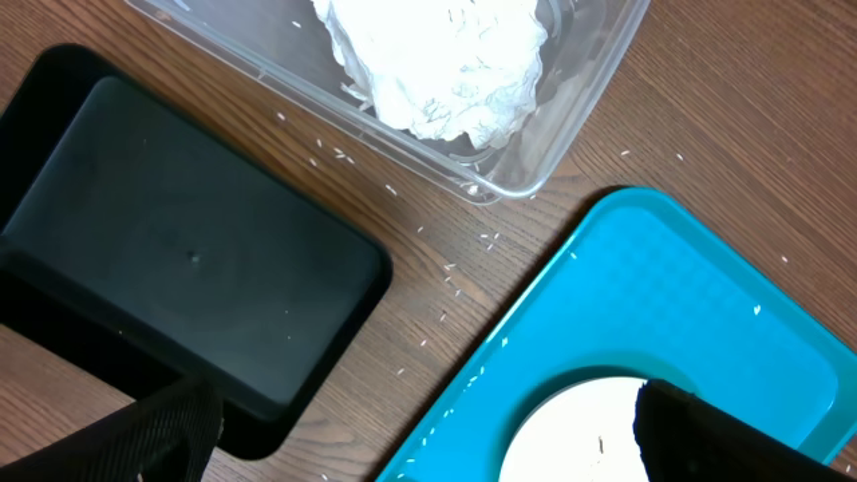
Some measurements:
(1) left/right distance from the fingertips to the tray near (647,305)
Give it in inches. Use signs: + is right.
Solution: 7.1
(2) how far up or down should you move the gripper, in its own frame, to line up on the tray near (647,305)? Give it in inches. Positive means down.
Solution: 5.2
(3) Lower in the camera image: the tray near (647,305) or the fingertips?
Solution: the fingertips
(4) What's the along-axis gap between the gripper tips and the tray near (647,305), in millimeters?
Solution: 228
